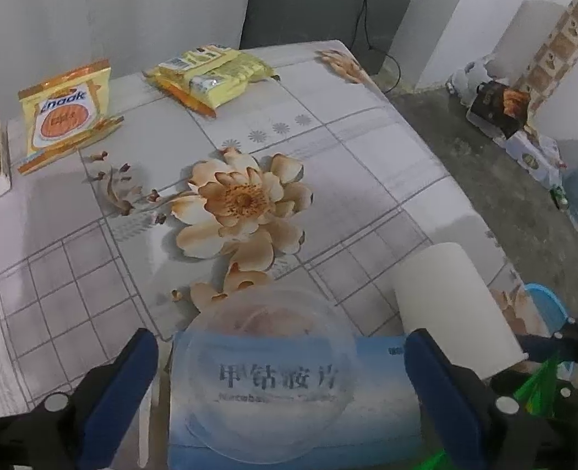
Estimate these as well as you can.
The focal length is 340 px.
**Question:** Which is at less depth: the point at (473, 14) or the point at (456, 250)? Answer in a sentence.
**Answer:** It looks like the point at (456, 250) is nearer.

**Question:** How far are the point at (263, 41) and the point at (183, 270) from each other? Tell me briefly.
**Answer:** Looks like 89.6 cm.

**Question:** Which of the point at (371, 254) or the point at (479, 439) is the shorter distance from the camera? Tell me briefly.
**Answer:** Should be the point at (479, 439).

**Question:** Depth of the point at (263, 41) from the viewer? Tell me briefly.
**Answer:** 88.2 cm or so.

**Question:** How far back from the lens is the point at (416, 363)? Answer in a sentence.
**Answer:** I'd estimate 9.6 cm.

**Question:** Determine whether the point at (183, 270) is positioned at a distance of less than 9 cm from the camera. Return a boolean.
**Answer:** false

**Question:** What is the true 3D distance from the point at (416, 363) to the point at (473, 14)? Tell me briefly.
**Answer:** Around 148.3 cm.

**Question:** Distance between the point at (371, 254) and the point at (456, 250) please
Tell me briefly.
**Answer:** 6.2 cm or so.

